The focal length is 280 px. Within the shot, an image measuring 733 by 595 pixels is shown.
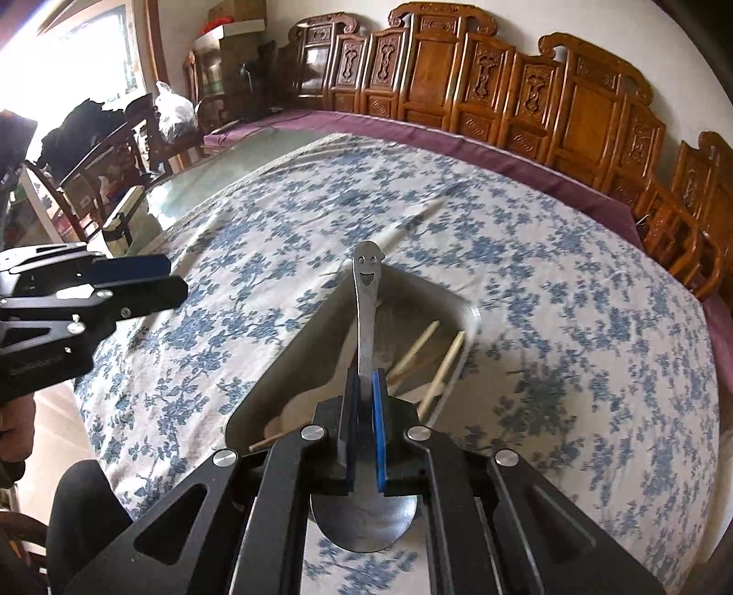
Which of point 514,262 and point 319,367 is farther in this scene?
point 514,262

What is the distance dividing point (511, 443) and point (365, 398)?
17.6 centimetres

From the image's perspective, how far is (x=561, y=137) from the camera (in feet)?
2.477

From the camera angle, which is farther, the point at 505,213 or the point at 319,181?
the point at 319,181

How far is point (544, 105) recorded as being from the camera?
0.720m

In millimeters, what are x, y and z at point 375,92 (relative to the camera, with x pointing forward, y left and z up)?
(1085, -54, 1063)

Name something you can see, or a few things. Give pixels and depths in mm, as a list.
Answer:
- tray [472,320]: 227 mm
- steel spoon [366,293]: 151 mm

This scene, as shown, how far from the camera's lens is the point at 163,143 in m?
1.066

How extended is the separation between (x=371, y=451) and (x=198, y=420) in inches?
8.20

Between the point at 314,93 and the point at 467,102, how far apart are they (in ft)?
2.892

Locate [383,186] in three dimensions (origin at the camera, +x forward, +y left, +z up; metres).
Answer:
(0.458, -0.032, 0.213)

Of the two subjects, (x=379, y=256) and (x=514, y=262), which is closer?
(x=379, y=256)

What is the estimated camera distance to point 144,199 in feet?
1.468

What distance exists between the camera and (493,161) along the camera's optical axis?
2.674 feet

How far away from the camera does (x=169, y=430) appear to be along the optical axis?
209 mm

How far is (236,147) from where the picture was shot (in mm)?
661

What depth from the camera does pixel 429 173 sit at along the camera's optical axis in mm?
493

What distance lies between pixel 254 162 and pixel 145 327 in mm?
467
